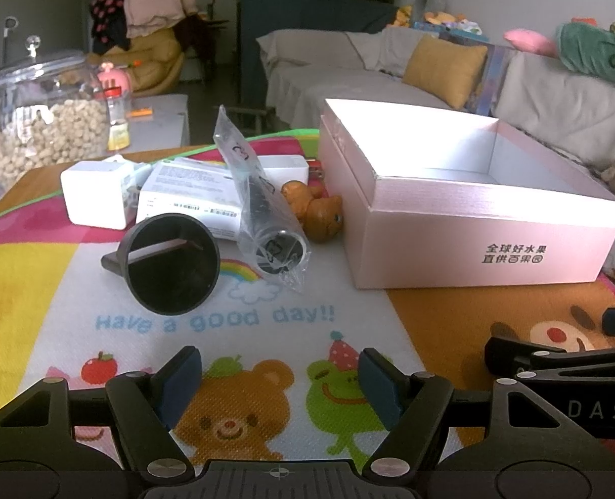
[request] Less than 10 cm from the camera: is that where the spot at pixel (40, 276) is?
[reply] No.
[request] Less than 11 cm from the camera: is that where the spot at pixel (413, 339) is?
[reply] No.
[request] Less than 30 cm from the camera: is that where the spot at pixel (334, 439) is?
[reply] Yes.
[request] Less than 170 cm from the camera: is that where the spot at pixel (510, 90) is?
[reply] Yes.
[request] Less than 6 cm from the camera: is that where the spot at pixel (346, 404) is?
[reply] No.
